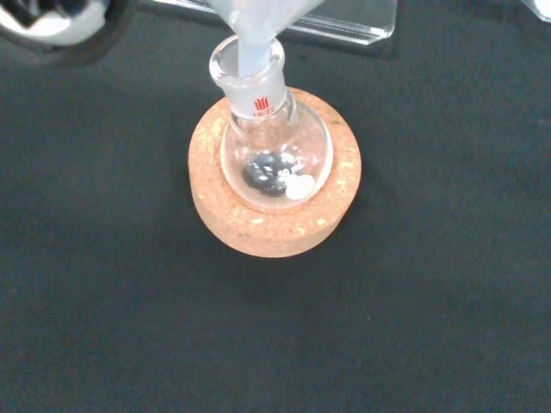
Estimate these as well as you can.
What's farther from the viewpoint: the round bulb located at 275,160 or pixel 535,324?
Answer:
pixel 535,324
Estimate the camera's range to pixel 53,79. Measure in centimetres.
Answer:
27.2
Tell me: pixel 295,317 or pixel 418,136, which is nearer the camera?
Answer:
pixel 295,317
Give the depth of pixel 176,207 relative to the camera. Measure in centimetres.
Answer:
25.3
